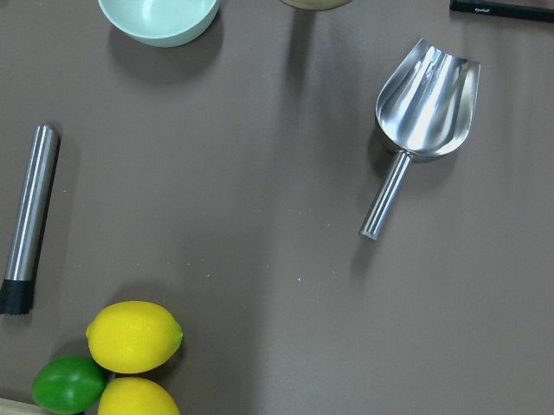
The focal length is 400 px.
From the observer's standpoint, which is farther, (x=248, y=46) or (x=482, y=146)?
(x=248, y=46)

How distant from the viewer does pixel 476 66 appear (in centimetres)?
42.8

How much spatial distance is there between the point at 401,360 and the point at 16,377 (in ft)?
1.328

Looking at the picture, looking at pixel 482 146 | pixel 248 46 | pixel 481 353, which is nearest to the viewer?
pixel 481 353

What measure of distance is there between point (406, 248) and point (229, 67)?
28.2 cm

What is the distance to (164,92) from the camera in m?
0.459

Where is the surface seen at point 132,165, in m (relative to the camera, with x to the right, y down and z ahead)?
(-0.163, -0.046, 0.449)

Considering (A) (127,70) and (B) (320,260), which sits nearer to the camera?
(B) (320,260)

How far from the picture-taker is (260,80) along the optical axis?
45.6cm

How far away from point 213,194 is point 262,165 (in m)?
0.063

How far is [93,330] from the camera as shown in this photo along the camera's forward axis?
374 millimetres

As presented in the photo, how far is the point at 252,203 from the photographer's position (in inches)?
17.21

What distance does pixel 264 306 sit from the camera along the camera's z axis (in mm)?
422

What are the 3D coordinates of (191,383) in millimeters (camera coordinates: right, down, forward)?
(-89, 184, 414)

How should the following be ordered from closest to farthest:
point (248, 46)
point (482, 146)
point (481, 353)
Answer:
point (481, 353), point (482, 146), point (248, 46)

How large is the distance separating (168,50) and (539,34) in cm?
42.4

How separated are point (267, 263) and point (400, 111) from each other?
0.212 metres

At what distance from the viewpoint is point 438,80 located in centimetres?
43.1

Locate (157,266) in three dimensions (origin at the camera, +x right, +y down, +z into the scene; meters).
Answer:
(-0.131, 0.065, 0.432)

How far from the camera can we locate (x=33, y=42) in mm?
475

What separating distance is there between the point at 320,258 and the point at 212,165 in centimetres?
15.6

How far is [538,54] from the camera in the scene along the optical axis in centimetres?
44.6
